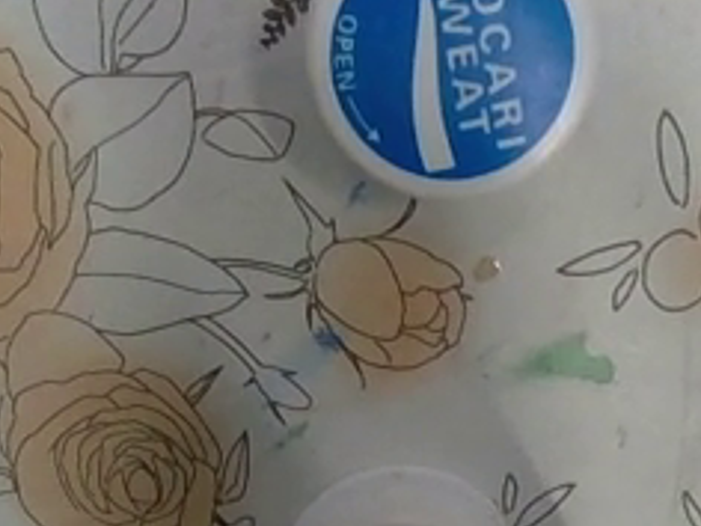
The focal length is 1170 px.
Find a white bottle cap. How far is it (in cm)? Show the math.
Pixel: (450, 40)
Endpoints: (312, 82), (583, 14)
Span in the image = √((583 - 312)² + (82 - 14)²) = 279 px
Real span ≈ 2.8 cm
Depth = focal length · real span / span in the image = 1170 · 2.8 / 279 = 11.7 cm
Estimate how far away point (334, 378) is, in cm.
14.3
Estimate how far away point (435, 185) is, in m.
0.120
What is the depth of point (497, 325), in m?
0.142
